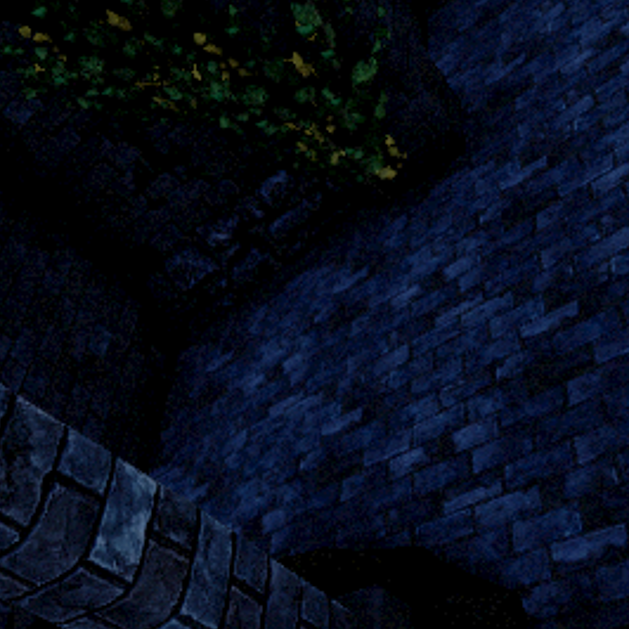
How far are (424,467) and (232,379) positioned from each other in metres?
2.63

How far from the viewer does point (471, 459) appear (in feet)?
13.4

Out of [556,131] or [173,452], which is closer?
[556,131]

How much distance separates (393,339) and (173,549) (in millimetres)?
3039

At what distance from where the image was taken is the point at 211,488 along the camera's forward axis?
5.66m

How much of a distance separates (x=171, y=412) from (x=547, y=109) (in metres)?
3.93

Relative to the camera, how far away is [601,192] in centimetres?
486

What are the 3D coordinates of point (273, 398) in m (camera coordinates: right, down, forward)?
(-0.33, 0.70, 5.89)

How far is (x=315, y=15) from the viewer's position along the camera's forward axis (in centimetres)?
565

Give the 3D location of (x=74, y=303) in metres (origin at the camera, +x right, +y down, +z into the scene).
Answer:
(-2.13, -0.02, 6.84)

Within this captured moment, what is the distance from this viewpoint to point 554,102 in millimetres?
5889

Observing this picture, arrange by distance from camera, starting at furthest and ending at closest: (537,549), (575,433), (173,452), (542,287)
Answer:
(173,452) → (542,287) → (575,433) → (537,549)

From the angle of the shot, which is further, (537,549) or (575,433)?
(575,433)

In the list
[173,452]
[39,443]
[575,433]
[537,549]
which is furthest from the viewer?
[173,452]

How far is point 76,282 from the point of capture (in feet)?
23.0

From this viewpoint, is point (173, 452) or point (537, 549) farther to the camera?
point (173, 452)

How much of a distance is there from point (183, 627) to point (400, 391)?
2.69 m

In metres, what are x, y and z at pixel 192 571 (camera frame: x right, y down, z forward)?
(-0.44, 0.92, 2.55)

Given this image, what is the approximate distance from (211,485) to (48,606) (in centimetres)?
330

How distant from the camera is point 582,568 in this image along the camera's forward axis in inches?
126

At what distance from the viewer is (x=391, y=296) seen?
18.7ft

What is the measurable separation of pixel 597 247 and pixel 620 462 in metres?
1.53

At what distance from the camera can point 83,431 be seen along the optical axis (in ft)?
20.2
